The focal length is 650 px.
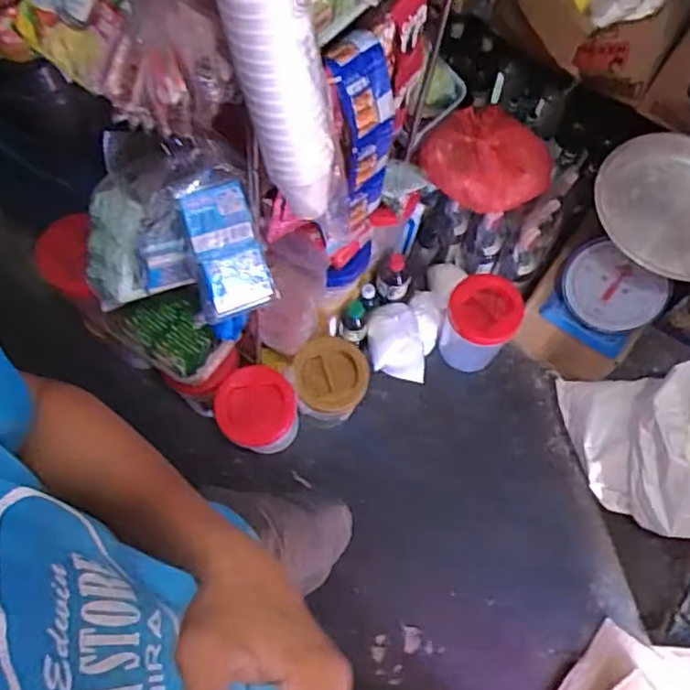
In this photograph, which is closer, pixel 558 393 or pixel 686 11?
pixel 686 11

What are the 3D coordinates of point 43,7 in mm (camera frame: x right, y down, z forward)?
(-303, -339, 649)

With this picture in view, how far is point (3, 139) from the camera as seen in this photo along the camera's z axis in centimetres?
109.5

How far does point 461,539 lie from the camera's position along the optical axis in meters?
1.424

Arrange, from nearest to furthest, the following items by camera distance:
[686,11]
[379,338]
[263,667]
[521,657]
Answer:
[263,667], [686,11], [521,657], [379,338]

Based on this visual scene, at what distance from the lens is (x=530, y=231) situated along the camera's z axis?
1432mm

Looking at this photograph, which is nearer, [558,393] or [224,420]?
[224,420]

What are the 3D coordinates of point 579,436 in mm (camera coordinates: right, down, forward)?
(533, 209, 1467)

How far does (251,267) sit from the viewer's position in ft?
3.141

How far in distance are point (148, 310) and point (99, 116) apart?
1.282 ft

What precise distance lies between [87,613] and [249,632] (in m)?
0.080

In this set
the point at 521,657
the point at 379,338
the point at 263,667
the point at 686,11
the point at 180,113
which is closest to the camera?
the point at 263,667

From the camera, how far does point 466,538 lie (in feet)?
4.673

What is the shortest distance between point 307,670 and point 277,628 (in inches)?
1.00

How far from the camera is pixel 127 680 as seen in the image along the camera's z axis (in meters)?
0.339

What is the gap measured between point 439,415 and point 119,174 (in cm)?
90.2

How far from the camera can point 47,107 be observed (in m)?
0.909

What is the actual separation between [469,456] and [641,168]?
702 mm

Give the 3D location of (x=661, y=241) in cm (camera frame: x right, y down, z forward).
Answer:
(63.3, -20.8, 129.4)

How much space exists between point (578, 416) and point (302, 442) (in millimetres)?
633

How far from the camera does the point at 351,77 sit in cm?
87.1

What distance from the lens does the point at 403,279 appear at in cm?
144.5
